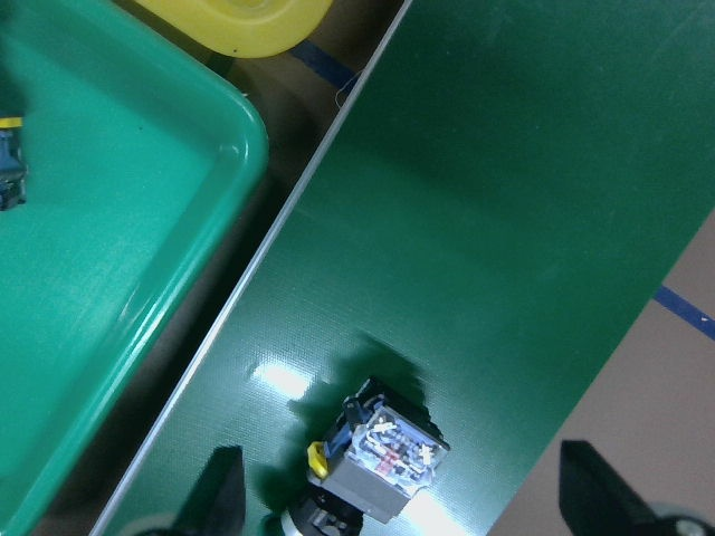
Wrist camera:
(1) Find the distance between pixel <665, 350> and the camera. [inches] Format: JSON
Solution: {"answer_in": 12.2}
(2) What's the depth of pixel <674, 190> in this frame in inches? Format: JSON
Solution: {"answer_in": 8.3}
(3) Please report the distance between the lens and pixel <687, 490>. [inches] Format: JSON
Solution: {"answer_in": 13.4}
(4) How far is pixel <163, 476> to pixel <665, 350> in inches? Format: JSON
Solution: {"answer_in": 11.2}
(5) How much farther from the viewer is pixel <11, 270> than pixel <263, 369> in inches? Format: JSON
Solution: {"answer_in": 1.4}
